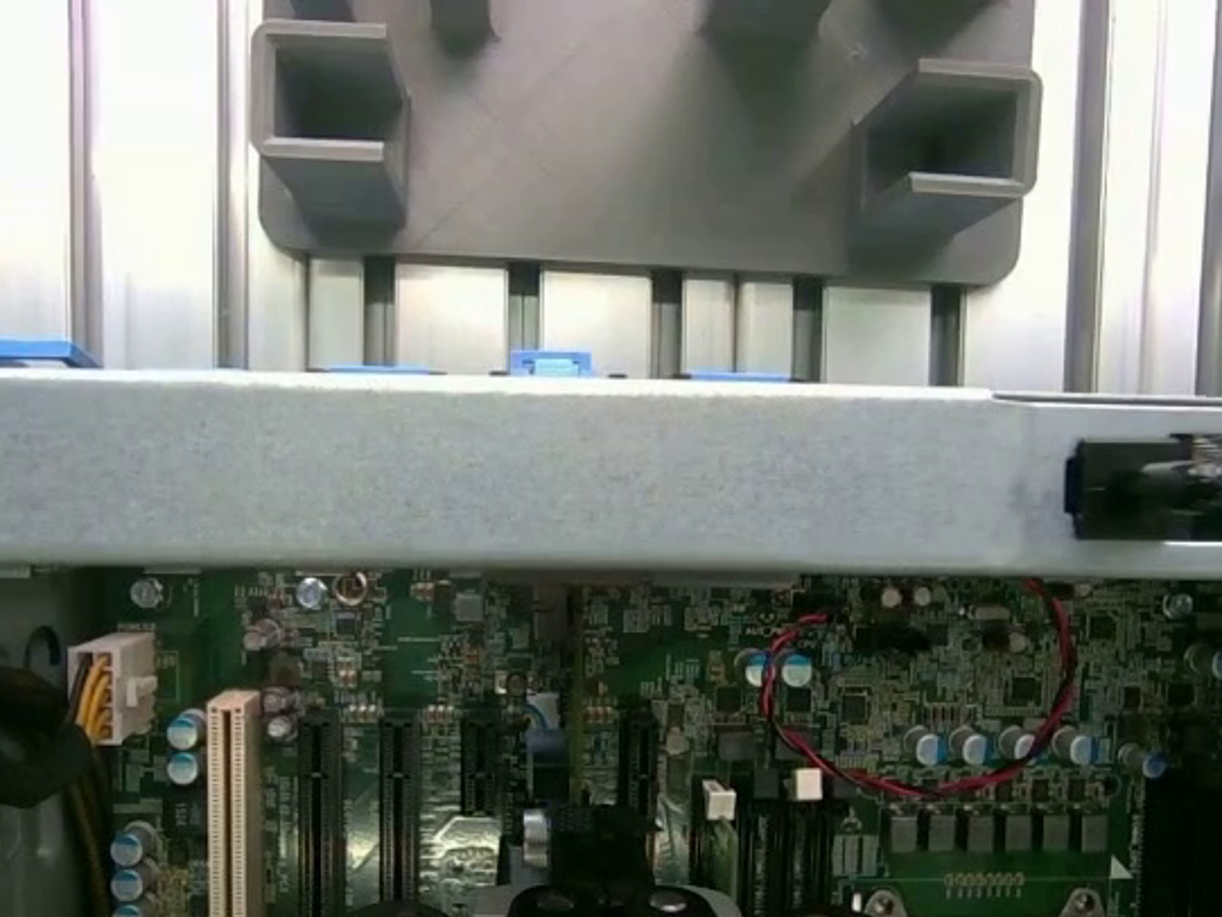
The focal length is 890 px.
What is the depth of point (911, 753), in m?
0.235
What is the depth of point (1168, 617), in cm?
23.7
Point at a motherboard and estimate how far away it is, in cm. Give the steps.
Position in the image: (432, 705)
Opposite edges: (110, 779), (1143, 796)
Span in pixels = sqrt((1143 - 110)^2 + (796 - 779)^2) = 1033 px
Physical span ≈ 27.4 cm
Distance from the camera = focal length * physical span / span in pixels = 890 * 27.4 / 1033 = 23.6 cm
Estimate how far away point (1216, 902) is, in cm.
23.9
